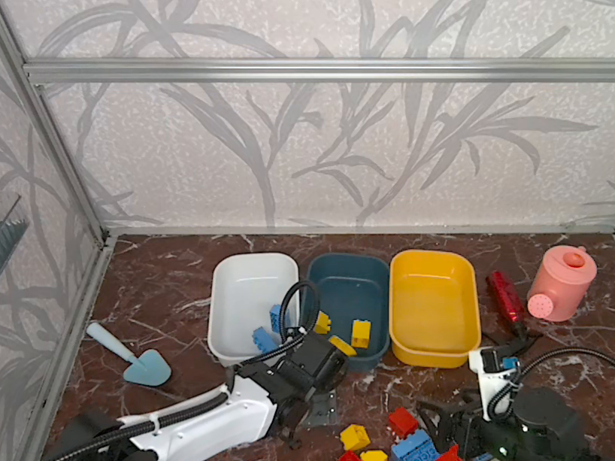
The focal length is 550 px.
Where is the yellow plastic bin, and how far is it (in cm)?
(434, 307), 108.7 cm
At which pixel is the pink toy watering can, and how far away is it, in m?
(565, 273), 1.005 m
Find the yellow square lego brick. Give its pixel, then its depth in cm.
(355, 438), 90.6 cm
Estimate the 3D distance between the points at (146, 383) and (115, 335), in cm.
12.0
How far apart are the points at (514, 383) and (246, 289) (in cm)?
60.1
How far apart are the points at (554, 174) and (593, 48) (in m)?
0.277
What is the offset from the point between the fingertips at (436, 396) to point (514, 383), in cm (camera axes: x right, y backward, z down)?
7.8, 11.4, -4.1
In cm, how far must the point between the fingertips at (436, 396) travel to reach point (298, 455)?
26.2
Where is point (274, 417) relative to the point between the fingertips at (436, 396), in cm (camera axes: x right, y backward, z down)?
-21.4, 17.7, -1.4
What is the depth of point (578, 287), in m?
1.015
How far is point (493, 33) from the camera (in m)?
0.938
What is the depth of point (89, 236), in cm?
123.4
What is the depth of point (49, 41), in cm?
93.7
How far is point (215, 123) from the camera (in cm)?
106.5
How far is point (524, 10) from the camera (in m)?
0.907
